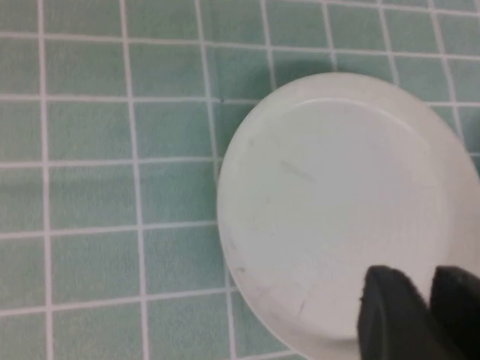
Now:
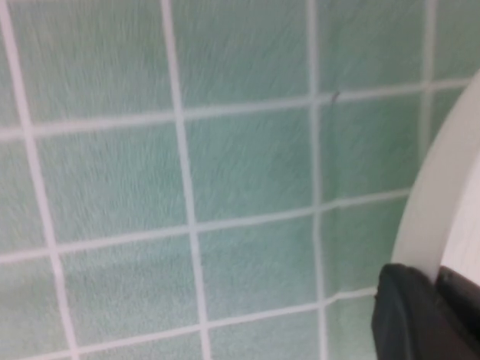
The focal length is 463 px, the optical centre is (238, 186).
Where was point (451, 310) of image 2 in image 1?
on the gripper
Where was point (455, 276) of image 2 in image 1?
on the gripper
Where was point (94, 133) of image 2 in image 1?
[81, 101]
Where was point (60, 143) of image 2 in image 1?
[57, 104]
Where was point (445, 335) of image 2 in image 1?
on the gripper
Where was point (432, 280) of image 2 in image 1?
on the gripper
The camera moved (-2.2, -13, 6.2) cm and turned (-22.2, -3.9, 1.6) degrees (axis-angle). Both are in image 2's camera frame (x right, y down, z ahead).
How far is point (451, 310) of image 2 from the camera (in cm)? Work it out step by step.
In image 1: it moves with the camera, so can't triangulate
Estimated depth ≈ 9.0 cm
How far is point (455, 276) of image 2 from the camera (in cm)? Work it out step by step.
In image 1: it moves with the camera, so can't triangulate
Estimated depth ≈ 10.5 cm
